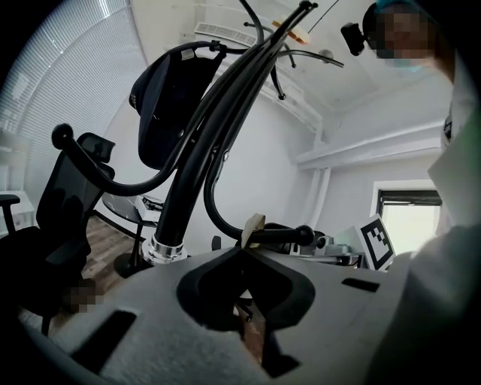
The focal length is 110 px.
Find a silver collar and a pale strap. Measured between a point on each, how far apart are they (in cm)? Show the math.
Silver collar: pixel (165, 247), depth ≈ 9.6 cm
Pale strap: pixel (254, 226), depth ≈ 11.4 cm
Offset across the image ≈ 9.3 cm
Depth offset = 11.4 - 9.6 = 1.8 cm
Total distance = √(offset across the image² + depth offset²) = √(9.3² + 1.8²) = 9.5 cm
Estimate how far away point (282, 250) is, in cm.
52.6
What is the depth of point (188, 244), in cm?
139.6
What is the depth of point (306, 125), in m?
1.611
